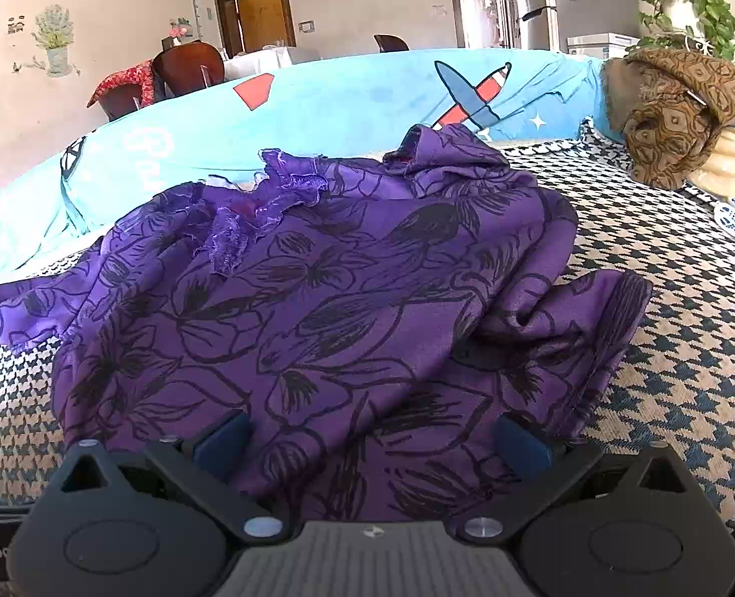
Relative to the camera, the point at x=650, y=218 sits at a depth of 276 mm.
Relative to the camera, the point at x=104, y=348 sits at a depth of 183 mm.
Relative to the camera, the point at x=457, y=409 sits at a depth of 150 mm.
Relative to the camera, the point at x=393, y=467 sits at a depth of 133 mm.
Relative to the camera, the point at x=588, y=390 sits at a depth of 141 mm.
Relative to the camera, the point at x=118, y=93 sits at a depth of 1260 mm.
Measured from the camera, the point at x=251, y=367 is 176 mm away.
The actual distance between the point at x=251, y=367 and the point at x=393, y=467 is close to 86 mm.
